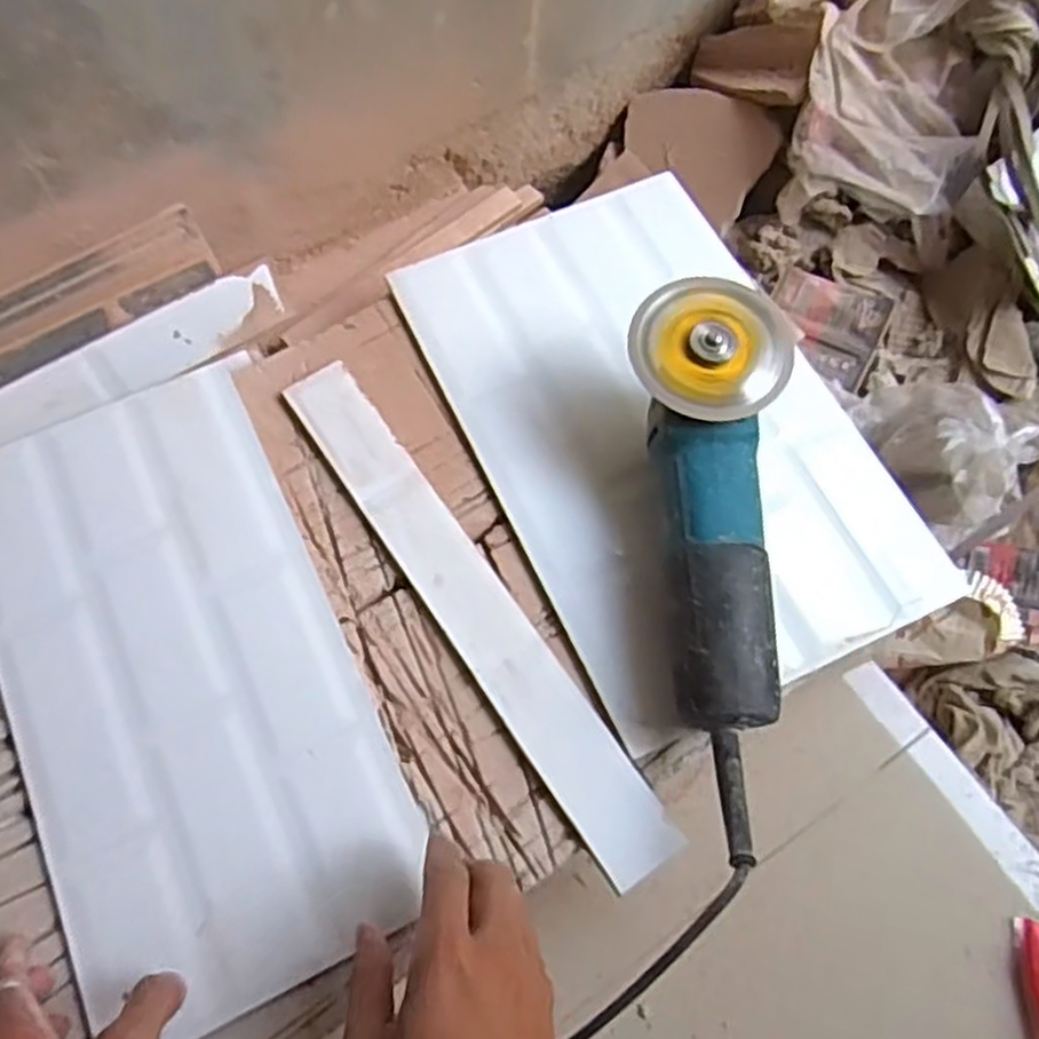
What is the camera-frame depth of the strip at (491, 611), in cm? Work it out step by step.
Edge pixels: (316, 373), (655, 870)
Physical size parallel to the image plane ~ 38.7 cm
Size in pixels = sqrt((655 - 316)**2 + (870 - 373)**2) = 602 px
Focal length ~ 860 px
Distance = focal length * physical size / size in pixels = 860 * 38.7 / 602 = 55.3 cm
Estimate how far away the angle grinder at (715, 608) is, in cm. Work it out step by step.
Edge pixels: (734, 284), (734, 866)
Physical size parallel to the image plane ~ 34.5 cm
Size in pixels = 866 - 284 = 582 px
Distance = focal length * physical size / size in pixels = 860 * 34.5 / 582 = 51.0 cm
